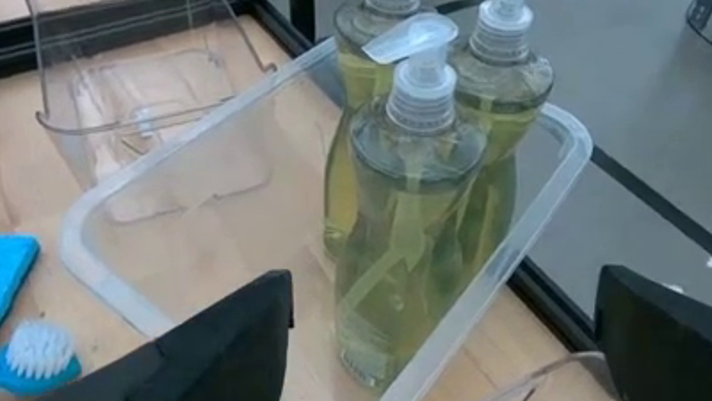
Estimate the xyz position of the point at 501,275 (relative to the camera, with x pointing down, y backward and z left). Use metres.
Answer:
(0.035, -0.263, -0.068)

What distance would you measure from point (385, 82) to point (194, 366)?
26.6cm

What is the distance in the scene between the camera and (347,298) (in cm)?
32.2

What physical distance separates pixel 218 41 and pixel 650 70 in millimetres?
2012

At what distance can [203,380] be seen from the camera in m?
0.07

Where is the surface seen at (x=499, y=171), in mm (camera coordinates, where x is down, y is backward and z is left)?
(-15, -301, -77)

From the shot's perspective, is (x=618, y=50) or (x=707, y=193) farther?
(x=618, y=50)

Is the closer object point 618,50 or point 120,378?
point 120,378

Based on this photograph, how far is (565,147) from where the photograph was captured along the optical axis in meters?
0.33

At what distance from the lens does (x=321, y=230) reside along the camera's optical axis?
0.47 meters

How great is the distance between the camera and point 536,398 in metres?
0.37

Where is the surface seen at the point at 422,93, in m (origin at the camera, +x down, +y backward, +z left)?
(-0.043, -0.230, -0.027)

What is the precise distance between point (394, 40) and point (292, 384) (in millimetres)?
252

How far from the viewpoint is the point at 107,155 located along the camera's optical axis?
0.50m

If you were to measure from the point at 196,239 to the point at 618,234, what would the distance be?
1.40 m

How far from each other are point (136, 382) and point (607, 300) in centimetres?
7.7

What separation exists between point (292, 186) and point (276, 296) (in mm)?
412

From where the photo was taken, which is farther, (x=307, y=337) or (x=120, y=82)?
(x=120, y=82)

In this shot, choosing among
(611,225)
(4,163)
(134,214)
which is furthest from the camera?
(611,225)

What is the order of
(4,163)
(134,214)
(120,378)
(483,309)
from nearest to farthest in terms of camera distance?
(120,378) → (483,309) → (134,214) → (4,163)

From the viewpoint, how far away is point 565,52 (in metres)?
2.23

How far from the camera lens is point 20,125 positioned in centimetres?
54.6

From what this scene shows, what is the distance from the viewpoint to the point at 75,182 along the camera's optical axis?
49.9cm
